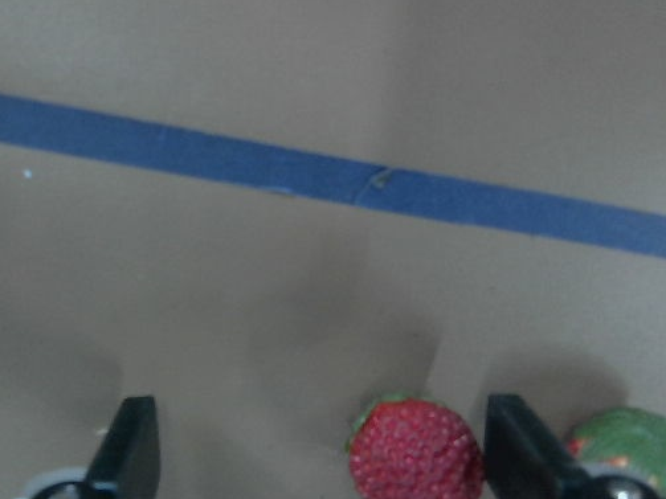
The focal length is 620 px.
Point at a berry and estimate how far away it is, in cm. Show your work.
Pixel: (416, 458)
Edge pixels: (350, 442), (480, 491)
Span in pixels = √((480 − 350)² + (491 − 442)²) = 139 px
True span ≈ 3.1 cm
Depth = focal length × true span / span in pixels = 620 × 3.1 / 139 = 13.8 cm
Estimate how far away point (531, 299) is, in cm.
14.9
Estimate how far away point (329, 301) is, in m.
0.145
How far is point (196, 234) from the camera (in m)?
0.136
